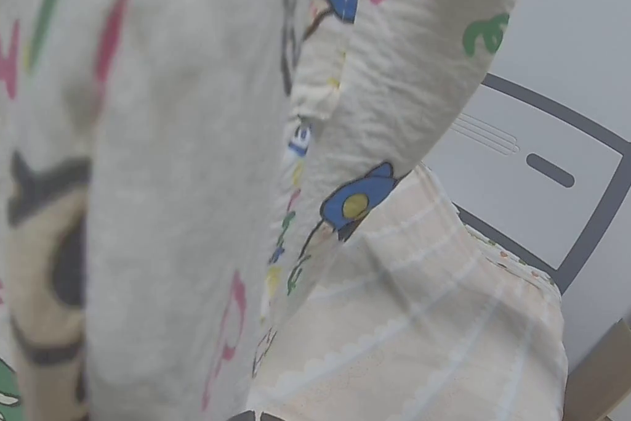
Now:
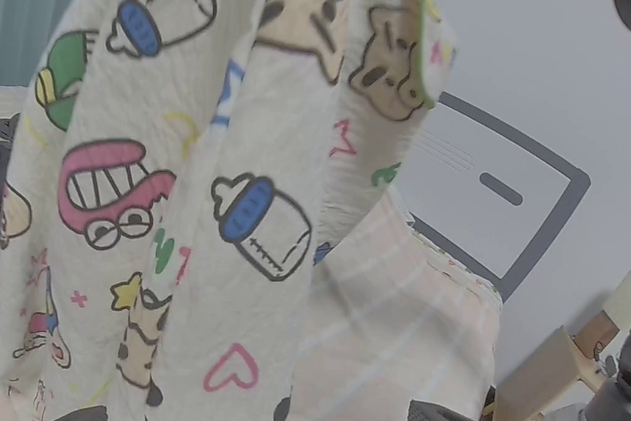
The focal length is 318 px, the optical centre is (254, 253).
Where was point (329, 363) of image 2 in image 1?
[393, 369]
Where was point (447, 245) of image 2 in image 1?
[496, 236]
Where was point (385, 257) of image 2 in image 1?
[436, 246]
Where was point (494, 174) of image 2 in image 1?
[542, 154]
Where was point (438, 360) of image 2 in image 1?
[513, 361]
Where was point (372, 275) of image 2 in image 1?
[426, 266]
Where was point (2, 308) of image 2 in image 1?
moved
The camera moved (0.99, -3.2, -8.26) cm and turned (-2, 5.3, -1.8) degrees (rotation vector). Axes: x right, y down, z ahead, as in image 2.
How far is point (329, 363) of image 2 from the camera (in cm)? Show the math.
Same point in image 1: (393, 369)
Lens distortion: too large to triangulate
Depth: about 38.1 cm
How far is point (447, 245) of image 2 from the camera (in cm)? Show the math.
Same point in image 1: (496, 236)
Lens distortion: too large to triangulate
Depth: about 98.4 cm
